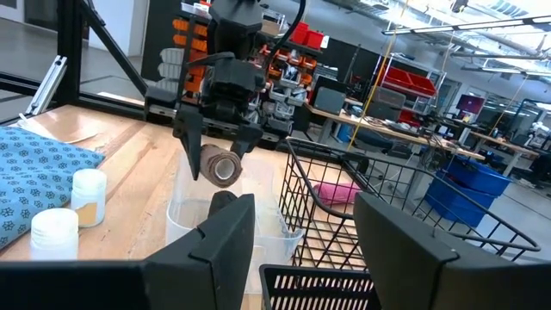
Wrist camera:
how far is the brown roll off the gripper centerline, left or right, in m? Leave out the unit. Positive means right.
-0.072
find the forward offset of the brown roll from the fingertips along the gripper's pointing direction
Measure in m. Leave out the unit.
0.188
